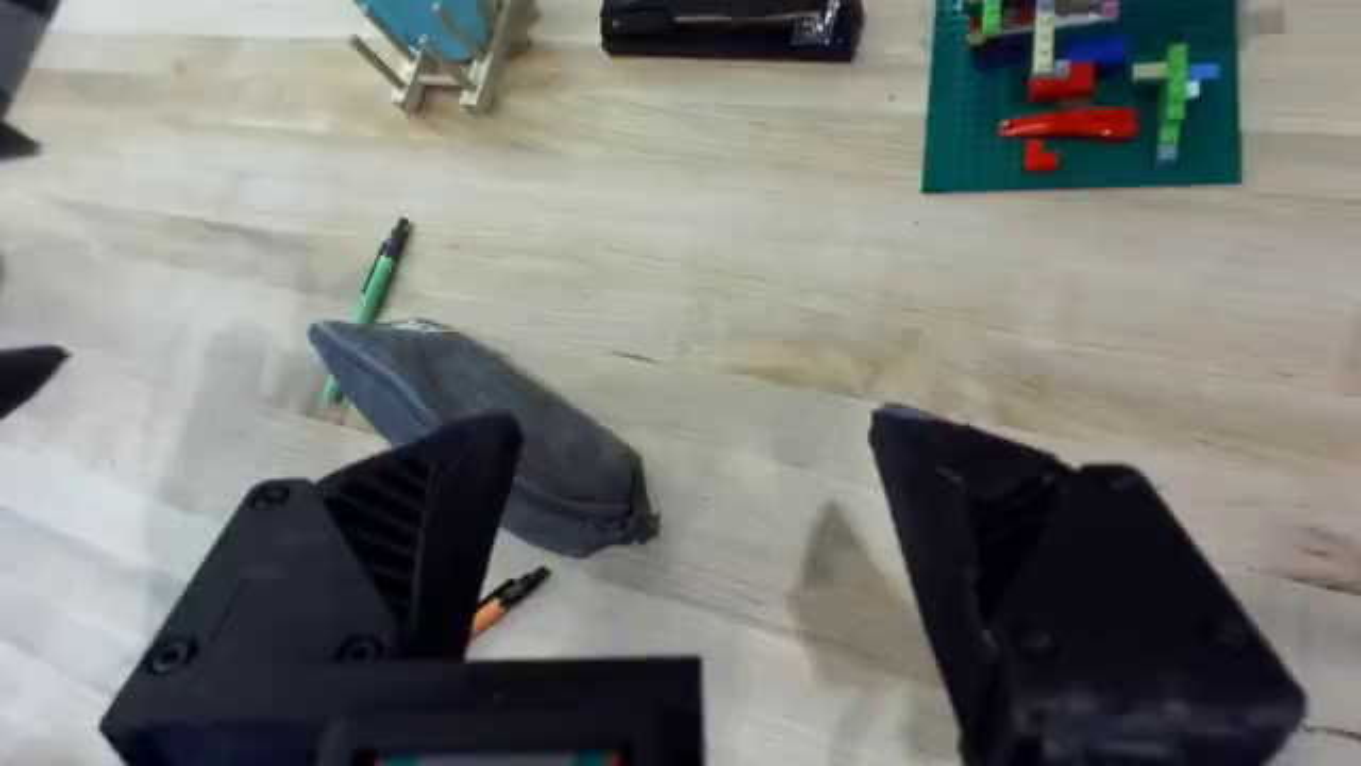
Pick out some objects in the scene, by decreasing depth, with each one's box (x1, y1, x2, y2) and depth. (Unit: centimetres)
- green pen: [323, 217, 413, 404]; 57.4 cm
- orange pen: [470, 566, 551, 638]; 47.0 cm
- green lego baseplate: [923, 0, 1242, 192]; 46.4 cm
- dark gray pencil case: [308, 321, 657, 557]; 43.0 cm

